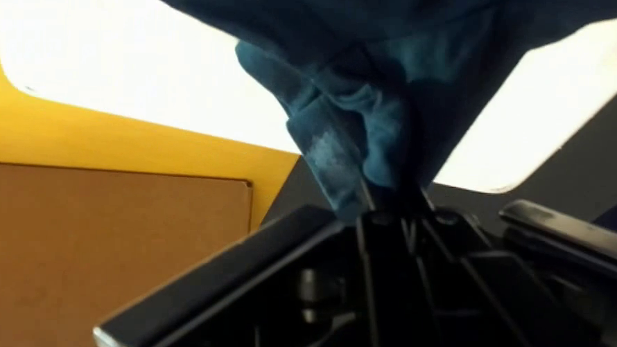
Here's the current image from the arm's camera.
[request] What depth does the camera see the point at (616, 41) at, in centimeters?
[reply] The point at (616, 41) sits about 20.9 cm away.
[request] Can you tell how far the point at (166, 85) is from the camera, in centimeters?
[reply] Around 23.1 cm.
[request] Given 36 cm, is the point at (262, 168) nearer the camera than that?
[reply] no
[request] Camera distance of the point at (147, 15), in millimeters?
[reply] About 206 mm.
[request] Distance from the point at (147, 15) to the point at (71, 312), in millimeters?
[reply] That's roughly 315 mm.
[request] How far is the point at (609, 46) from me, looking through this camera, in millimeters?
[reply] Its depth is about 211 mm.
